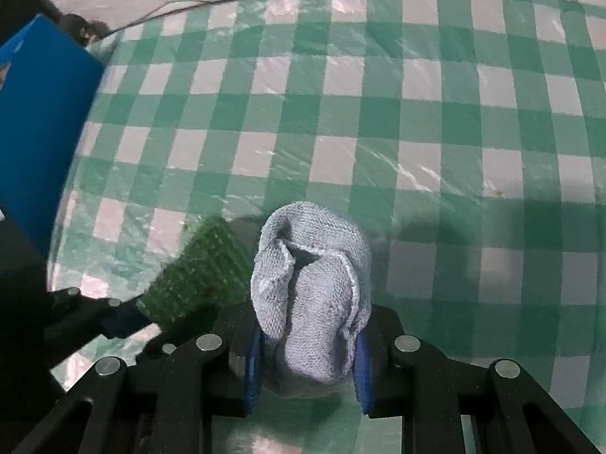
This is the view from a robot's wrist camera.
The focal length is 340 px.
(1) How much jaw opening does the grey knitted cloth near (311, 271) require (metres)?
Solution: Around 0.034 m across.
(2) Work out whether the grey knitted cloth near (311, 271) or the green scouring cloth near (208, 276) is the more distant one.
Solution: The green scouring cloth, by depth.
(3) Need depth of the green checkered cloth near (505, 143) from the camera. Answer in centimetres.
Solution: Maybe 20.7 cm.
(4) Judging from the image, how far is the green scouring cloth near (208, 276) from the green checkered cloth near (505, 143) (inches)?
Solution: Somewhere around 8.4 in.
